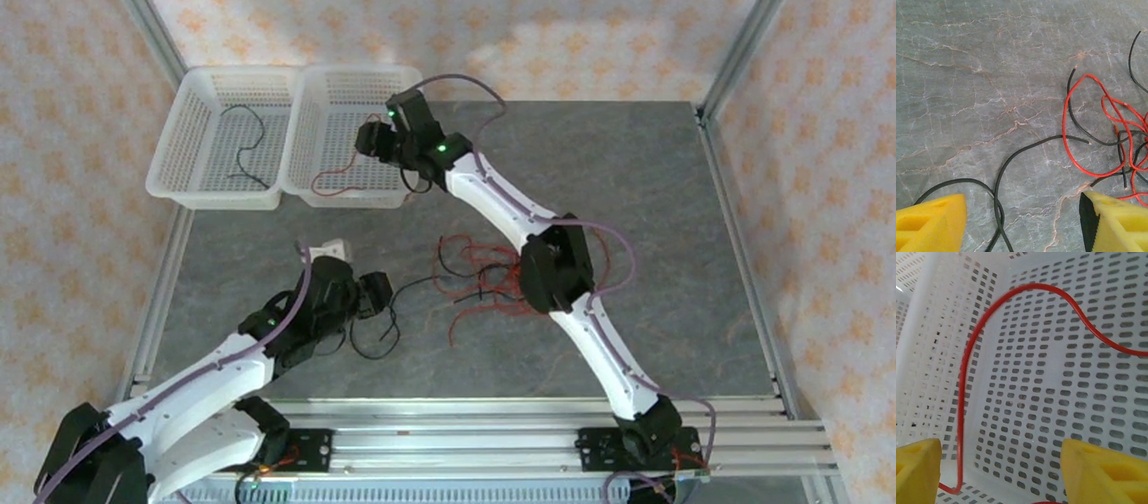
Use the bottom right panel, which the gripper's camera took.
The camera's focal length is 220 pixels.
Question: How far does the arm still need to advance before the fingertips are even with the white basket at (x=1089, y=402), in cm?
Answer: about 9.3 cm

Question: Which way should I jog the tool to line it up with the white basket at (x=1089, y=402), left or right?
Answer: right

